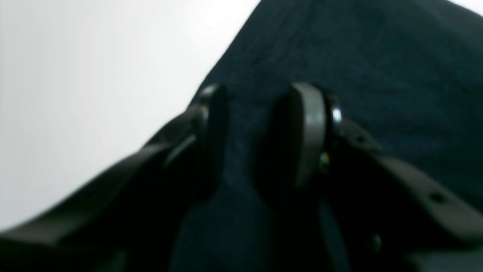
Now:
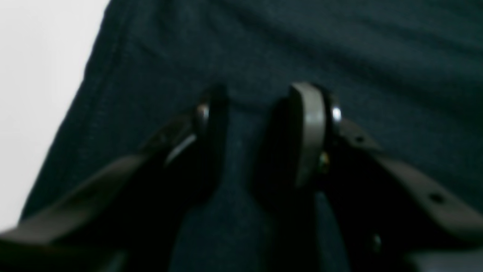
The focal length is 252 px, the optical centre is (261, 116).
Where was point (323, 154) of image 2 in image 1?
on the gripper
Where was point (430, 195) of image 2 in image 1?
on the gripper
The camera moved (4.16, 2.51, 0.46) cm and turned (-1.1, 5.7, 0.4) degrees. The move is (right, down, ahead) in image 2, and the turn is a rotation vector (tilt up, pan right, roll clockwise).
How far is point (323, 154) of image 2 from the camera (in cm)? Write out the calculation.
Match in image 1: it moves with the camera, so can't triangulate
Estimated depth ~ 9.7 cm
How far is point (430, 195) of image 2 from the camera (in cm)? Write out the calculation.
Match in image 1: it moves with the camera, so can't triangulate
Estimated depth ~ 6.0 cm
